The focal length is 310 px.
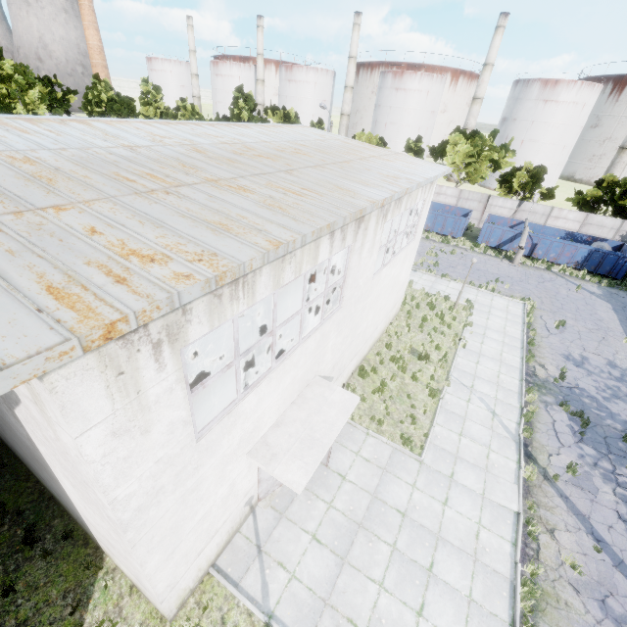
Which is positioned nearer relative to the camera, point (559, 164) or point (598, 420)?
point (598, 420)

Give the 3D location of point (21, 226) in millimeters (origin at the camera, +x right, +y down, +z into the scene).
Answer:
(-3514, -1042, 3768)

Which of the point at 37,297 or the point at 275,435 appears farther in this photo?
the point at 275,435

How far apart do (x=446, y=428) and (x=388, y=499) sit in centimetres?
397

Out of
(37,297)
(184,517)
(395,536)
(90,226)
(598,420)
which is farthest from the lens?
(598,420)

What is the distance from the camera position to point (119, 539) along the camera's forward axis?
5.13 meters

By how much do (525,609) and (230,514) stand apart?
7627mm

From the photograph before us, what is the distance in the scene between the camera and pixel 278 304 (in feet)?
50.9

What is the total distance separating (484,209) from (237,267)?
39.3 m

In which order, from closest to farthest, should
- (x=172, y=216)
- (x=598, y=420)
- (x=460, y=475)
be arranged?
(x=172, y=216) < (x=460, y=475) < (x=598, y=420)

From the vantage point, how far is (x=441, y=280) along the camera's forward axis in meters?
23.5

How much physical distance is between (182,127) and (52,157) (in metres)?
5.71

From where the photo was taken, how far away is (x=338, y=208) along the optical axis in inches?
263

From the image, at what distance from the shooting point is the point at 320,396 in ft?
29.4

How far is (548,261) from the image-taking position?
94.6 feet

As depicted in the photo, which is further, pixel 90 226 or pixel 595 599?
pixel 595 599

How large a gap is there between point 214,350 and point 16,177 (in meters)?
10.4

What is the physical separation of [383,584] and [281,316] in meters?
11.0

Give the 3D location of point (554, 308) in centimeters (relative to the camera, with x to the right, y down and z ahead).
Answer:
(1654, -37, 2156)

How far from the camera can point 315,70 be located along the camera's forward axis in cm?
6794

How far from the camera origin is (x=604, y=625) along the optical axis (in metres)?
7.69

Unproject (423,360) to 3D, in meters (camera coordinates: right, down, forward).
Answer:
(5.43, 2.29, 15.44)

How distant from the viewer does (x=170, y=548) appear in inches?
231
